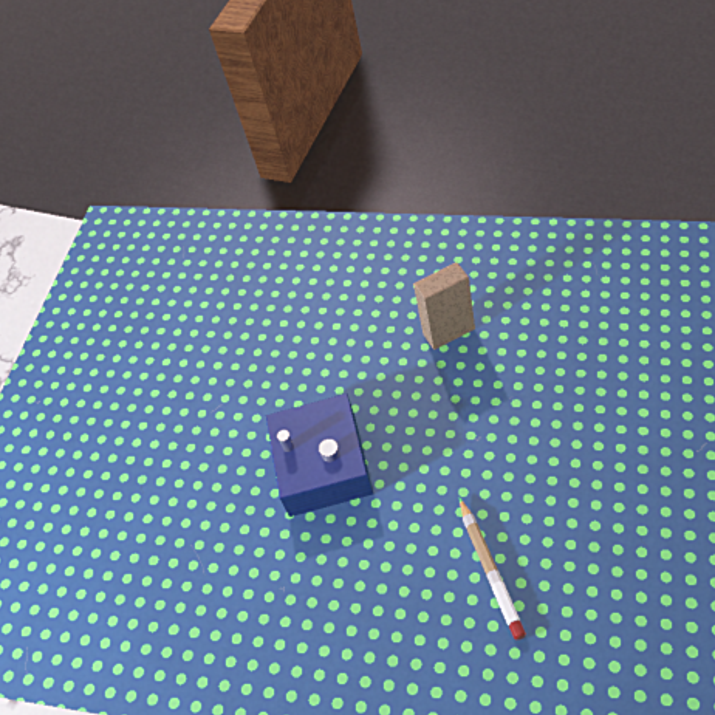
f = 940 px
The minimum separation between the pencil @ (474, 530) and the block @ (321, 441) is 2 inches.
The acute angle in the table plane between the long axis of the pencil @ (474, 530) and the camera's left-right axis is 72 deg.
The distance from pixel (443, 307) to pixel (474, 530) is 6 inches.
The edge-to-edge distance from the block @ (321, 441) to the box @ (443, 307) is 3 inches.
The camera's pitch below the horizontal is 54 deg.
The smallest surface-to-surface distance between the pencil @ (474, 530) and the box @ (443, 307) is 5 inches.
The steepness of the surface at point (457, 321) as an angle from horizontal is 90 deg.
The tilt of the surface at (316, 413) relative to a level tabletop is 0 deg.
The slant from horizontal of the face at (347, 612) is 0 deg.
